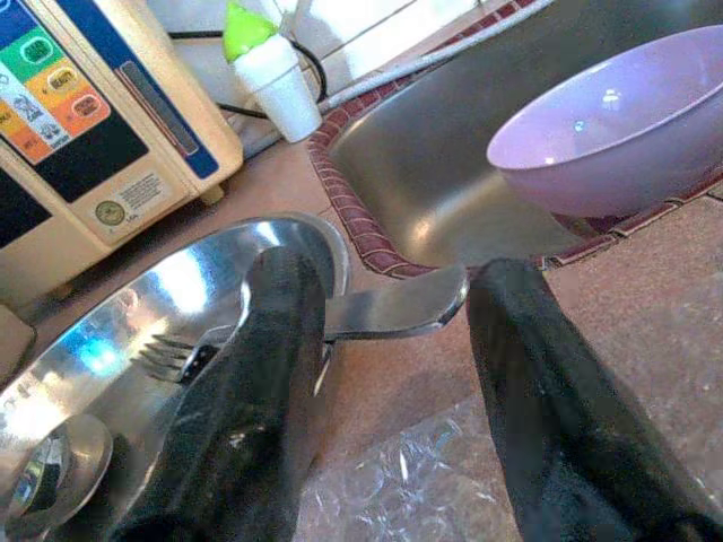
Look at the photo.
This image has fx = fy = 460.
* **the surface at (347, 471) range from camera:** 4.9 inches
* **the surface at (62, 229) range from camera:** 13.1 inches
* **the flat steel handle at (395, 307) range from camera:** 4.3 inches
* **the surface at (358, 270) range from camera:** 7.9 inches
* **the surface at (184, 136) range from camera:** 13.0 inches
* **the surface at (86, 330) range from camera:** 8.8 inches
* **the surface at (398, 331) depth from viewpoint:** 4.1 inches
